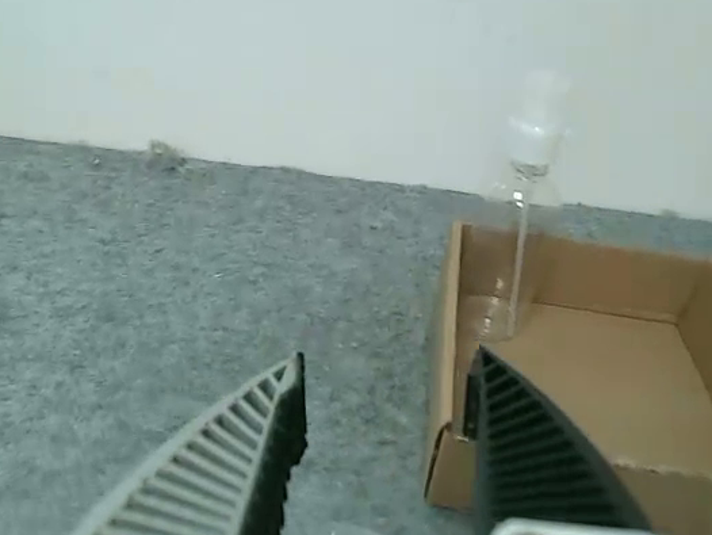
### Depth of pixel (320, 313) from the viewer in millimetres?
About 364 millimeters from the camera.

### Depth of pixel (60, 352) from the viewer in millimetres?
About 331 millimeters from the camera.

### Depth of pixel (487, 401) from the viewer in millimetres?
About 110 millimeters from the camera.

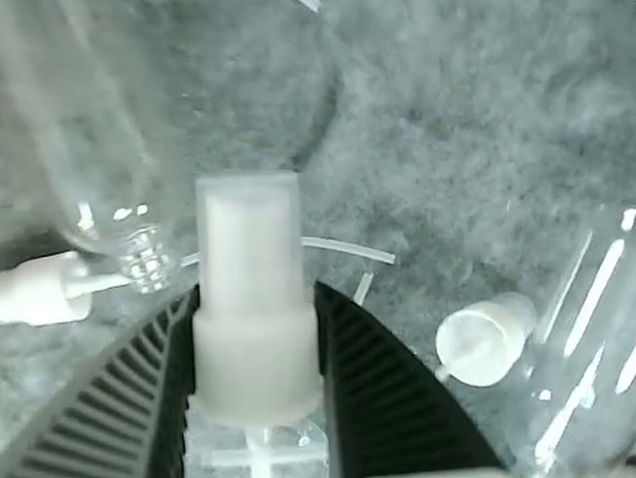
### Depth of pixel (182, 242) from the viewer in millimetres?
About 224 millimeters from the camera.

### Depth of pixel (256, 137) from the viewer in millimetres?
About 208 millimeters from the camera.

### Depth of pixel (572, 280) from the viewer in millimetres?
About 231 millimeters from the camera.

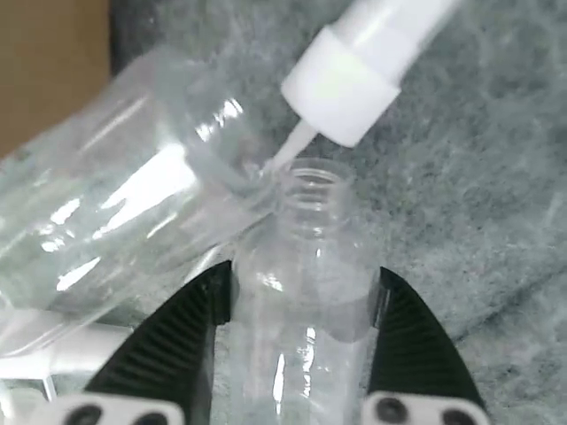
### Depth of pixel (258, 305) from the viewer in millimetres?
About 121 millimeters from the camera.

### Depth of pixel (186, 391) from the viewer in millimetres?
About 82 millimeters from the camera.

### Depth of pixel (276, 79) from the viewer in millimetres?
About 106 millimeters from the camera.

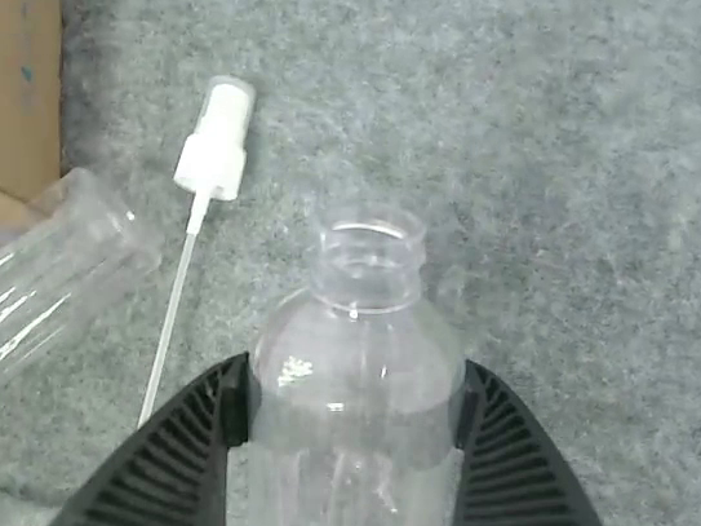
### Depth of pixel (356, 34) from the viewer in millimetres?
About 240 millimeters from the camera.

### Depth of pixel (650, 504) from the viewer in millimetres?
About 205 millimeters from the camera.

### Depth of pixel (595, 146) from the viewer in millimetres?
About 229 millimeters from the camera.

